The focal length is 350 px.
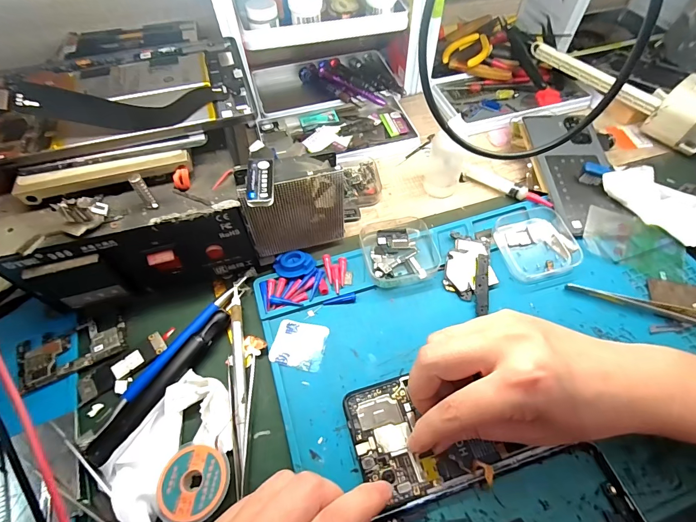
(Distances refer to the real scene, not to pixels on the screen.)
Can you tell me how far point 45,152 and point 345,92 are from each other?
1.029ft

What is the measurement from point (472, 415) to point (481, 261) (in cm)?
15.0

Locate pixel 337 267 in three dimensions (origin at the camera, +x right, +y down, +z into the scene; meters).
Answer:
(-0.009, 0.006, 0.308)

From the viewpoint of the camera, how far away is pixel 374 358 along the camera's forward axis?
0.890ft

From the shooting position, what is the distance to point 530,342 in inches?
7.58

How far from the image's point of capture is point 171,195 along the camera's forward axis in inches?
9.91

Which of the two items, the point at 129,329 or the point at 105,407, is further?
the point at 129,329

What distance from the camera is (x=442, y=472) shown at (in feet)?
0.728

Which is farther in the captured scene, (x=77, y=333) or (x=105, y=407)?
(x=77, y=333)

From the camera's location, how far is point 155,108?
258mm

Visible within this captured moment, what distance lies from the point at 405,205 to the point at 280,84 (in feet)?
0.863

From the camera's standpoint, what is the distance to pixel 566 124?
0.399 meters

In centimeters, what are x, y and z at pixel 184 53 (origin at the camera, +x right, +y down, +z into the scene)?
(-14.3, -18.2, 31.1)

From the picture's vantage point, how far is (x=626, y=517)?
212 millimetres

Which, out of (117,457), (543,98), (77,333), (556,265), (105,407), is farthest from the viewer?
(543,98)

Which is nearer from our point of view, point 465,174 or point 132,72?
point 132,72

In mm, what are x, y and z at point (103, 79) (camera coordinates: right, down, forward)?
(-196, -145, 284)

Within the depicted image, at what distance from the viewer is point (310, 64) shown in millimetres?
477

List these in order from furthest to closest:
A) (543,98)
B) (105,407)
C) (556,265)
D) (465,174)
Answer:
1. (543,98)
2. (465,174)
3. (556,265)
4. (105,407)

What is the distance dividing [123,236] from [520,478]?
12.13 inches

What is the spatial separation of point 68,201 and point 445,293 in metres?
0.275

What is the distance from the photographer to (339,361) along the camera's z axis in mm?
270

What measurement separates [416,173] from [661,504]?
12.76 inches
